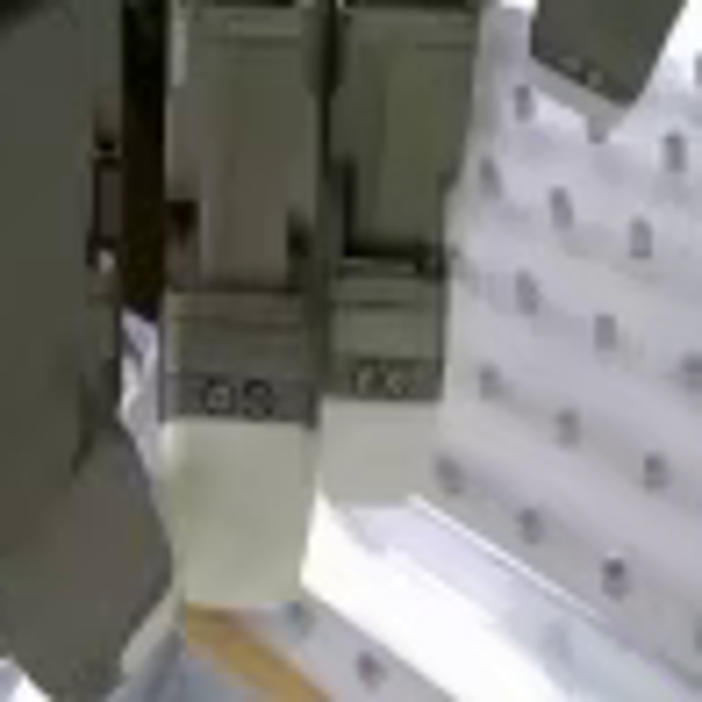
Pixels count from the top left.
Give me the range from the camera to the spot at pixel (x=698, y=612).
27.3 cm
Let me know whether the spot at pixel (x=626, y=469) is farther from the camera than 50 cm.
no
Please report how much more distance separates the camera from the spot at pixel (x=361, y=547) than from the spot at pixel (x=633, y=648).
4.1 cm
